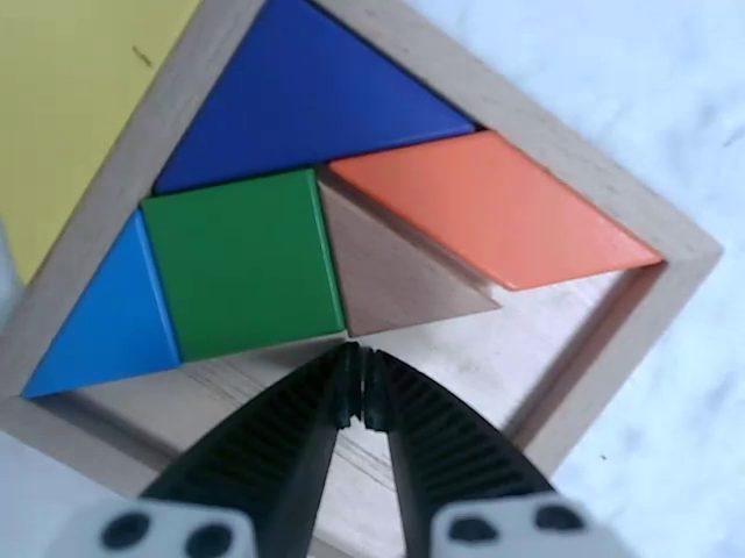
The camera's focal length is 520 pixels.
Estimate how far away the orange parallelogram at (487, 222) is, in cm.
11.2
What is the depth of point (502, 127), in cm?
11.1
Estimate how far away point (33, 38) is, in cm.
10.1
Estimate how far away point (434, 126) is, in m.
0.109
